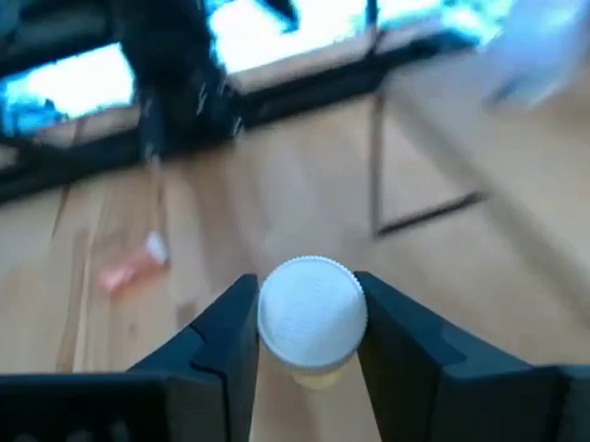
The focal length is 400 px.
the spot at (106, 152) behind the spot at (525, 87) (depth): 261 mm.
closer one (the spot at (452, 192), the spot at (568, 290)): The spot at (568, 290).
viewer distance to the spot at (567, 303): 291 mm.
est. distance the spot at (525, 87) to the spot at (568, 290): 169 mm.
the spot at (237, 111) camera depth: 487 mm.
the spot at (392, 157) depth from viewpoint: 424 mm.
